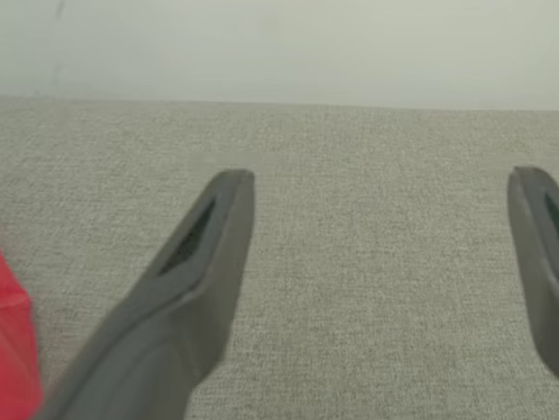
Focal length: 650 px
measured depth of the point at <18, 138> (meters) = 0.38
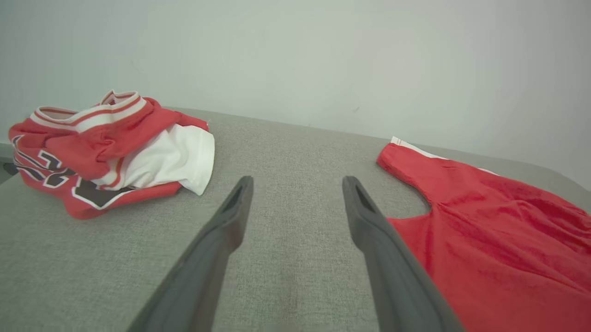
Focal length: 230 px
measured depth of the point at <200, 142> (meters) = 0.26
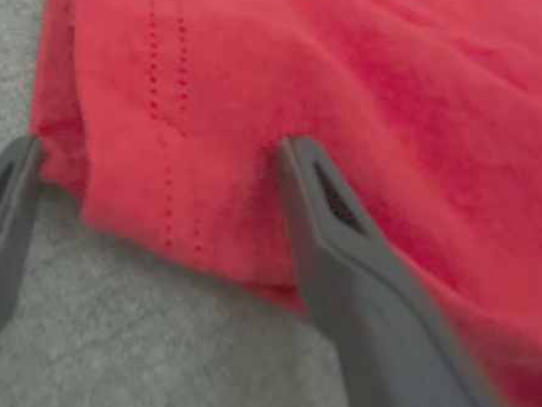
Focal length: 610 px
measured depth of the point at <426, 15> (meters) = 0.15
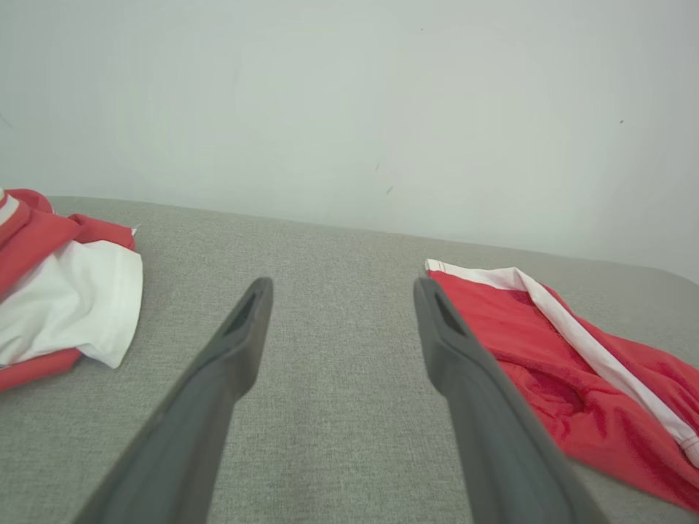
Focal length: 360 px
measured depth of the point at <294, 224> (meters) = 0.41
